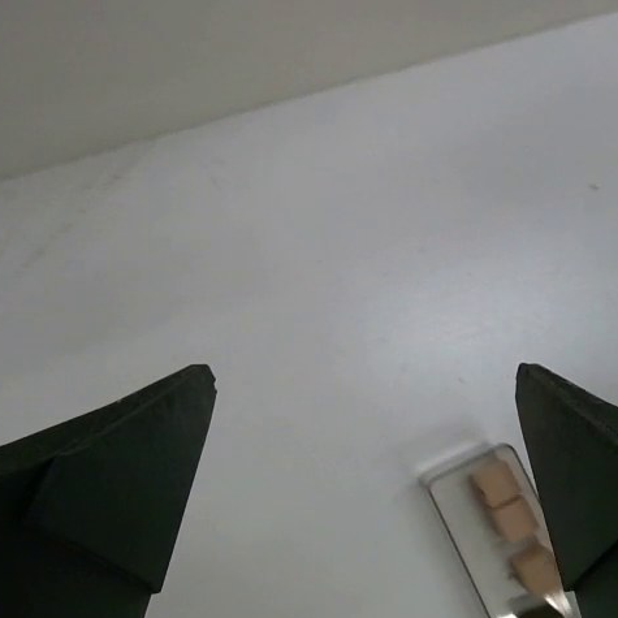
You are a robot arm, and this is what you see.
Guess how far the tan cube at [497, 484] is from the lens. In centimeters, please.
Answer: about 45.5 centimetres
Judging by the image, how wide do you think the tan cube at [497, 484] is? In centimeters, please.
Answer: about 3.5 centimetres
